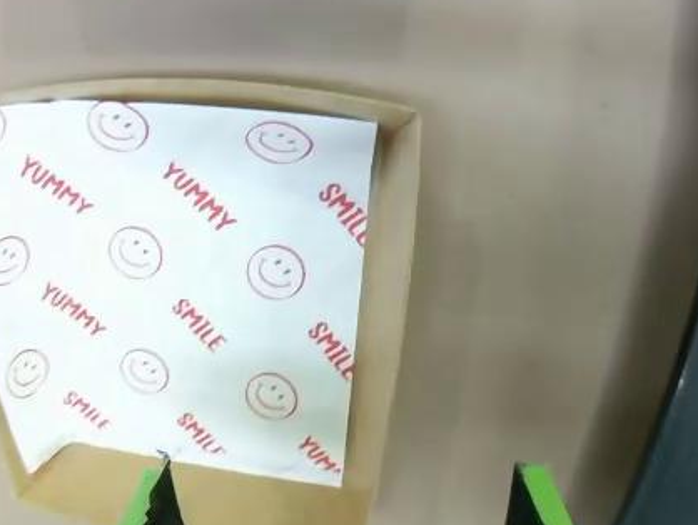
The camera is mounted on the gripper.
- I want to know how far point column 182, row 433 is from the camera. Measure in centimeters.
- Around 20.7 cm.
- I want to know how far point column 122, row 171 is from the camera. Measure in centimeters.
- Around 16.4 cm.
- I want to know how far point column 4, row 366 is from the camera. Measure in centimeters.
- Around 17.6 cm.
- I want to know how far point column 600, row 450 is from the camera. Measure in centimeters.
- Around 19.3 cm.
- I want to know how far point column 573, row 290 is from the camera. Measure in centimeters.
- Around 17.7 cm.
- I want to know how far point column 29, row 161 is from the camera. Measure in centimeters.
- Around 15.5 cm.
